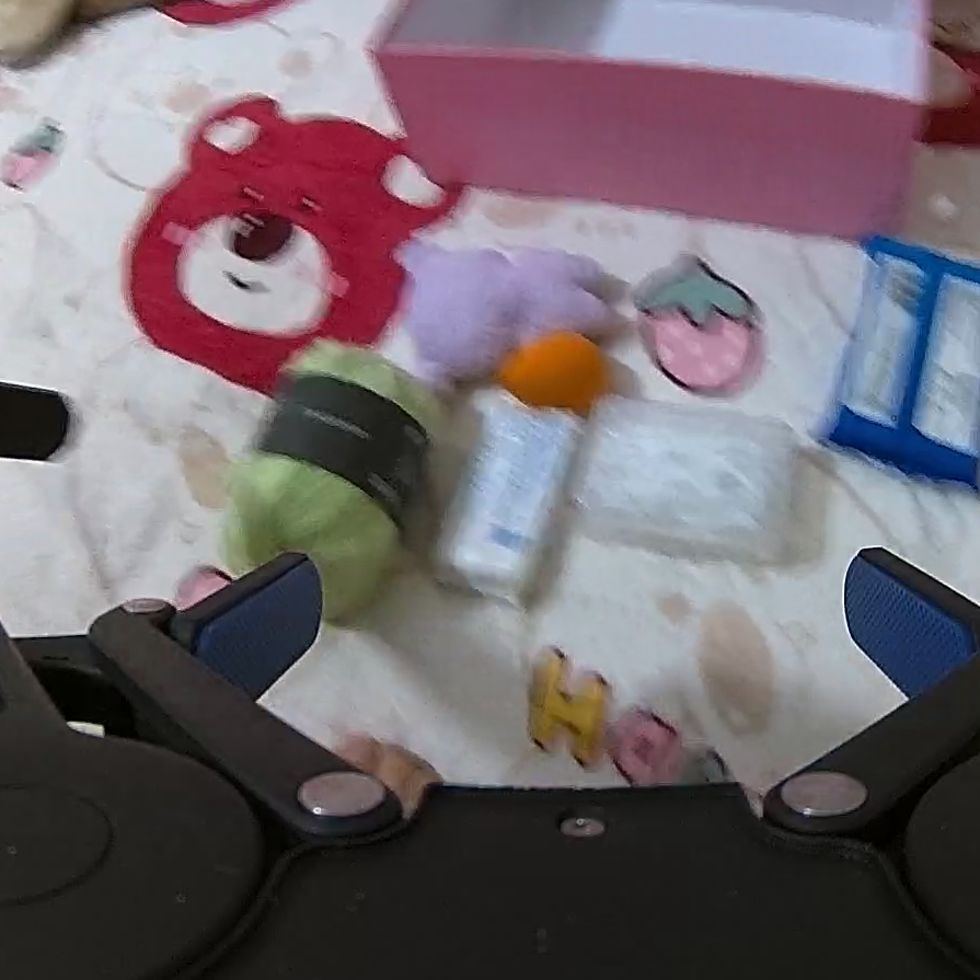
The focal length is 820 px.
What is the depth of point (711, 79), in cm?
36.3
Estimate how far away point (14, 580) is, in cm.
36.3
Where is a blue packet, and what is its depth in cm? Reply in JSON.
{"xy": [919, 368], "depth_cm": 37.6}
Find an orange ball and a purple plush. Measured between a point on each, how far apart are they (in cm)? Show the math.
Orange ball: at (554, 370), depth ≈ 38.3 cm
Purple plush: at (497, 297), depth ≈ 40.6 cm
Difference in the image plane ≈ 4.7 cm
Depth difference = 40.6 − 38.3 = 2.3 cm
Distance = √(difference in the image plane² + depth difference²) = √(4.7² + 2.3²) = 5.2 cm
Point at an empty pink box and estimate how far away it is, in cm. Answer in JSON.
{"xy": [661, 133], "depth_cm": 40.5}
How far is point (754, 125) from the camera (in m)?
0.38
